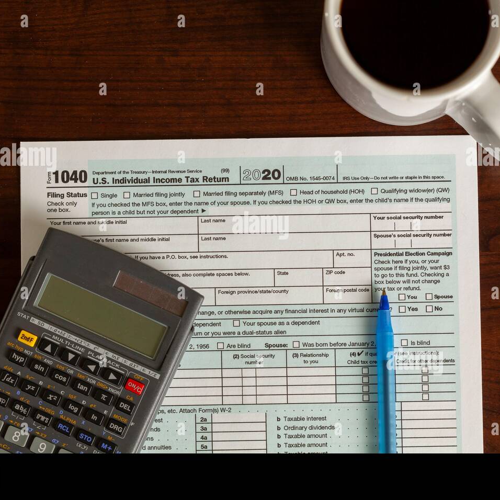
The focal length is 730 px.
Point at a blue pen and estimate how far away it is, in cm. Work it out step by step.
Position in the image: (385, 378)
Opposite edges: (384, 288), (387, 452)
Apparent size = √((387 - 384)² + (452 - 288)²) = 164 px
True size ≈ 7.8 cm
Depth = focal length · true size / apparent size = 730 · 7.8 / 164 = 34.7 cm
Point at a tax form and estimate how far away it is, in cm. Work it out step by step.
Position in the image: (291, 278)
Opposite edges: (22, 162), (478, 363)
Apparent size = √((478 - 22)² + (363 - 162)²) = 498 px
True size ≈ 24.1 cm
Depth = focal length · true size / apparent size = 730 · 24.1 / 498 = 35.3 cm
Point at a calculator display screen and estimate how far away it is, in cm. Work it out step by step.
Position in the image: (101, 315)
Opposite edges: (41, 287), (160, 342)
Apparent size = √((160 - 41)² + (342 - 287)²) = 131 px
True size ≈ 6.0 cm
Depth = focal length · true size / apparent size = 730 · 6.0 / 131 = 33.4 cm
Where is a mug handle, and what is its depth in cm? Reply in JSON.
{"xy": [496, 122], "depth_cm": 29.1}
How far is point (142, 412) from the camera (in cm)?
32.7
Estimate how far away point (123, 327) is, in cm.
33.2
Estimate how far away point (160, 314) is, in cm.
33.1
